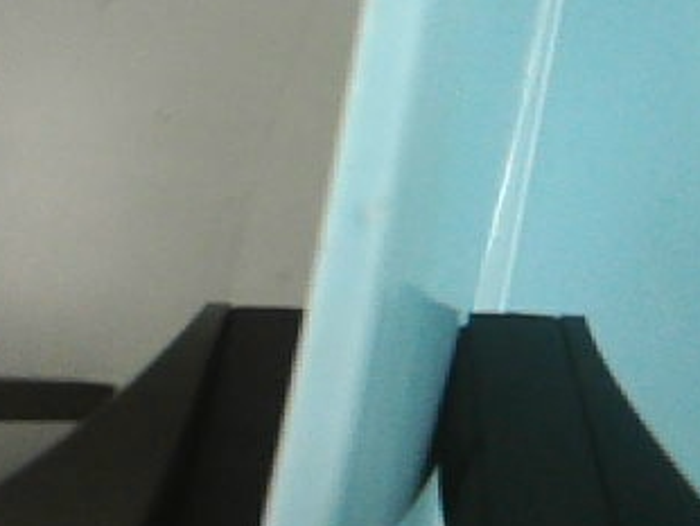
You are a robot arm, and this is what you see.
depth offset the spot at column 597, row 177 relative to the spot at column 601, row 479	0.118 meters
further back: the spot at column 513, row 459 or the spot at column 522, row 199	The spot at column 522, row 199
the spot at column 450, row 418 camera range	0.106 meters
depth to the spot at column 407, row 132	0.095 meters
